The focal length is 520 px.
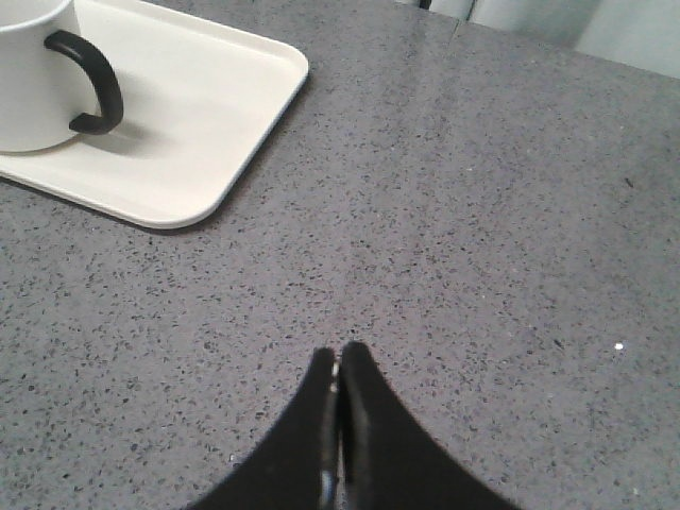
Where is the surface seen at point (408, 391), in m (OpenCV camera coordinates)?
(0.036, 0.075, 0.264)

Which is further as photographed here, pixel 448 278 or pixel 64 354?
pixel 448 278

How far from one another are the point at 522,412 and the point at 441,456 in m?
0.215

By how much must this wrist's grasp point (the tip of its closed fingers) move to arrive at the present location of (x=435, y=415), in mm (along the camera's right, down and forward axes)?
(45, 53, 141)

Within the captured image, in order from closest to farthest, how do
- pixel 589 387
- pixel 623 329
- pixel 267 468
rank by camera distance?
pixel 267 468 → pixel 589 387 → pixel 623 329

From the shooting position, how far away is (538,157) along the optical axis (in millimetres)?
400

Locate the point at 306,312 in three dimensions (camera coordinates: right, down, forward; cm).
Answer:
(-1.7, 3.9, 28.7)

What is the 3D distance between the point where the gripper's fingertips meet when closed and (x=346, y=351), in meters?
0.011

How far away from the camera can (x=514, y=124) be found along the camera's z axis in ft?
1.393

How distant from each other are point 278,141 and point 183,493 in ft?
0.777

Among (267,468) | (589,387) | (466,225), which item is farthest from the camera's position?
(466,225)

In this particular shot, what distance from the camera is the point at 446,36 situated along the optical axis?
50.5 cm

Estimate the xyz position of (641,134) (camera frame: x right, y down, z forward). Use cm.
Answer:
(25.2, -9.0, 43.7)

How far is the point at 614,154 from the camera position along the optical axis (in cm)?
41.4

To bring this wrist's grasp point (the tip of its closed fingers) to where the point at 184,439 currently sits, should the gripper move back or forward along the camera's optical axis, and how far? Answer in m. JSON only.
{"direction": "forward", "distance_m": 0.120}

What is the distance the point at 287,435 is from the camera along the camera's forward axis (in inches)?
3.09

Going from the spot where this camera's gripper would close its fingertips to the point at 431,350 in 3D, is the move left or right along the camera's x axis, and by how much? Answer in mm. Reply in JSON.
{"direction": "right", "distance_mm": 48}

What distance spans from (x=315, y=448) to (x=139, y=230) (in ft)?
0.865

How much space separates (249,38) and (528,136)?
243 millimetres

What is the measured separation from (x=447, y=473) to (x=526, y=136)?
0.392m

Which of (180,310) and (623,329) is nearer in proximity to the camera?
(180,310)

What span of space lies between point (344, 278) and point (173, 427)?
12.0cm

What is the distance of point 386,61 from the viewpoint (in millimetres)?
465

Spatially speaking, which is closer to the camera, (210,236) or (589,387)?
(589,387)

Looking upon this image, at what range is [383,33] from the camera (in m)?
0.495

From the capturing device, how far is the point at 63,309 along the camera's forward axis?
0.271 metres

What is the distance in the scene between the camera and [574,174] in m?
0.392
